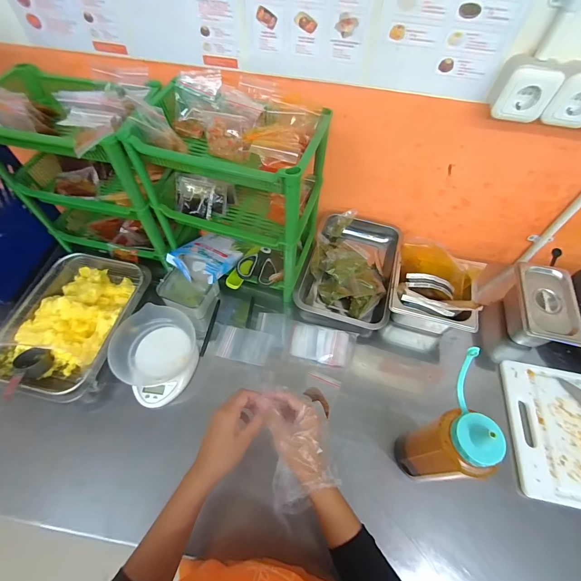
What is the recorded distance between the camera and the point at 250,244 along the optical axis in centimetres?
77.1

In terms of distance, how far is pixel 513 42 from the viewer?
50.7cm

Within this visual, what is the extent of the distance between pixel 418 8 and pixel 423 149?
0.795 ft

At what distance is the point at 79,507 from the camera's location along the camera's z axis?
0.526 meters

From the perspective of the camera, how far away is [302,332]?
2.260 ft

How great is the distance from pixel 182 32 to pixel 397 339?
764mm

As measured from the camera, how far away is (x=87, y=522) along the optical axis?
0.519 m

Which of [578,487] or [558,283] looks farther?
[558,283]

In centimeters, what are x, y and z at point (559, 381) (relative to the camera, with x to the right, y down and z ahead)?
(55.1, 18.7, 64.6)

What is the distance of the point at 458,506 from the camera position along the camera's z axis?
1.864 feet

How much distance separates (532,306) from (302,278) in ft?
1.538

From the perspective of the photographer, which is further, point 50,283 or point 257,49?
point 50,283

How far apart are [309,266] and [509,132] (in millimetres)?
466

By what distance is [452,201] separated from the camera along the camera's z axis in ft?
2.523

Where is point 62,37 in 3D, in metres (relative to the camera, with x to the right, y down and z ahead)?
(-0.450, -0.500, 0.623)

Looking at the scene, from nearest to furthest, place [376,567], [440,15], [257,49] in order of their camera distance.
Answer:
[376,567] → [440,15] → [257,49]

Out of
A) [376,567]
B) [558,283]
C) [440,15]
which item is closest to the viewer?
[376,567]

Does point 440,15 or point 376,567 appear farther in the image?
point 440,15

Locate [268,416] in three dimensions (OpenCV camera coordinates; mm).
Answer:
(-30, 175, 438)

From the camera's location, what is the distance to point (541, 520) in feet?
1.731

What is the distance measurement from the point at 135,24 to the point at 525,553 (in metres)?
1.149

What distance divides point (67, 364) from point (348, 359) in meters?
0.566

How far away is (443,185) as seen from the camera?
737 mm
